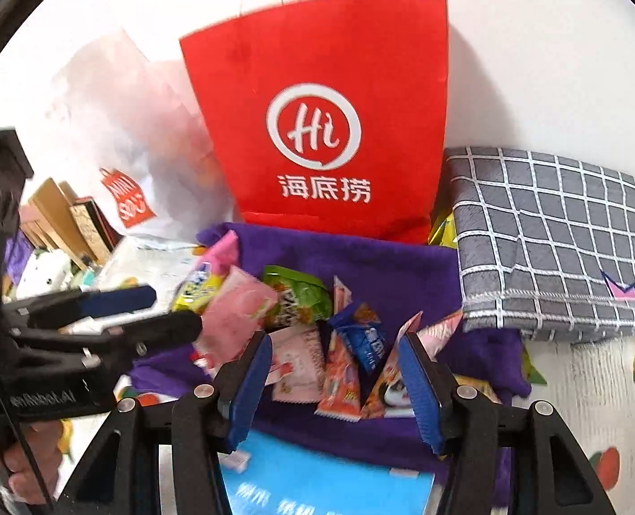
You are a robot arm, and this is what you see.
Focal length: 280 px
Seen from the camera, of the point at 318,119 and the point at 197,176 the further one is the point at 197,176.
The depth of the point at 417,276 is 275mm.
The camera sees the point at 170,59 at a depth of 274mm.
As far as I can tell, the point at 199,346 is 205mm from the camera.
